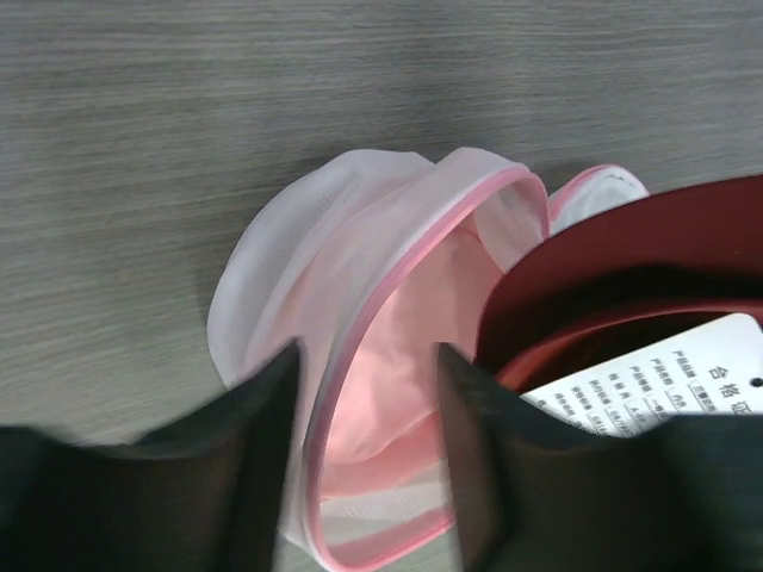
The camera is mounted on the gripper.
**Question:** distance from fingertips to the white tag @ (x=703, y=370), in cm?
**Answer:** 9.8 cm

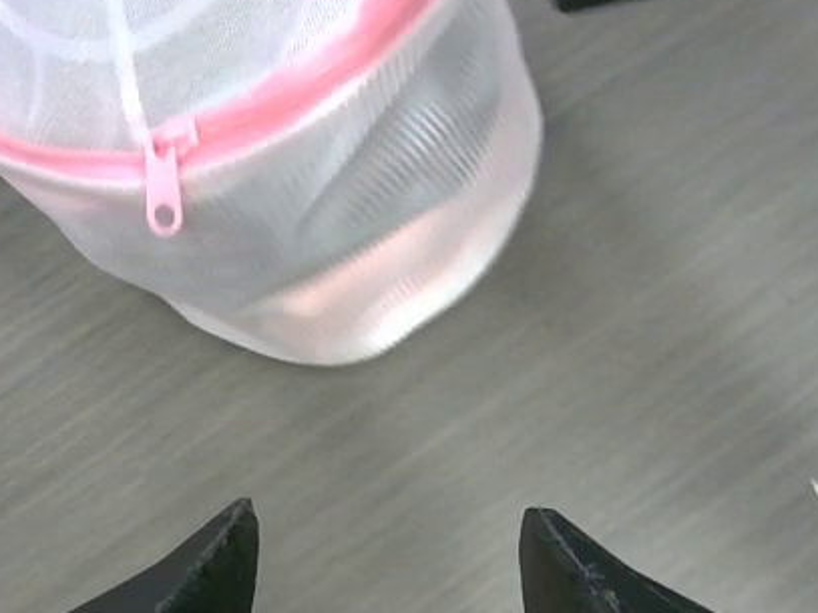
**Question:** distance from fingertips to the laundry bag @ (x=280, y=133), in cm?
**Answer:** 9.0 cm

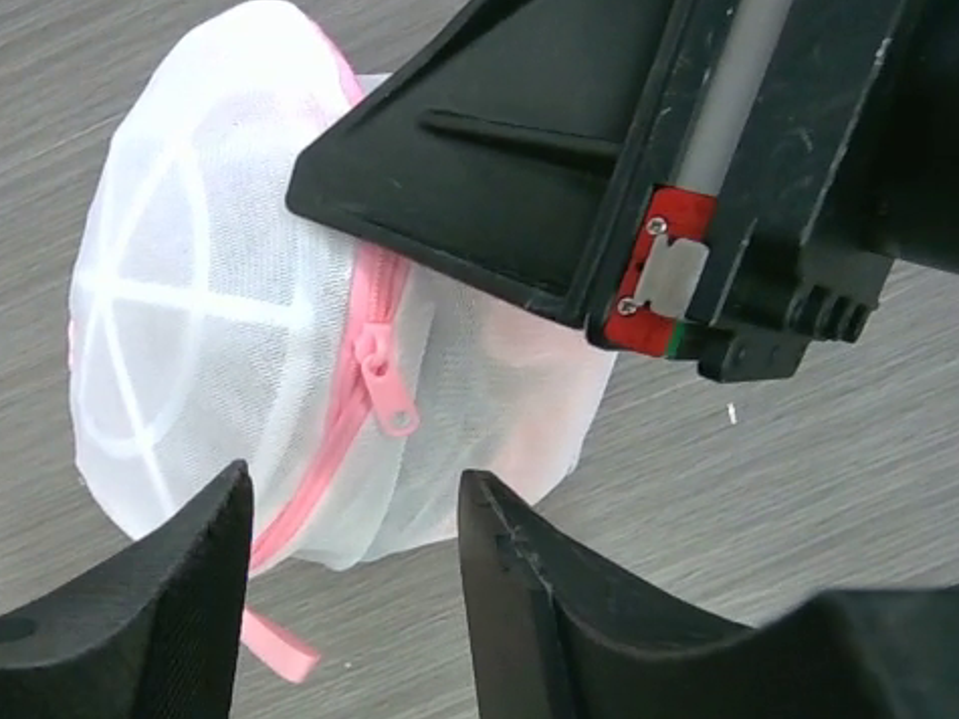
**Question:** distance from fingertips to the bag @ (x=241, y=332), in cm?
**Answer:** 4.6 cm

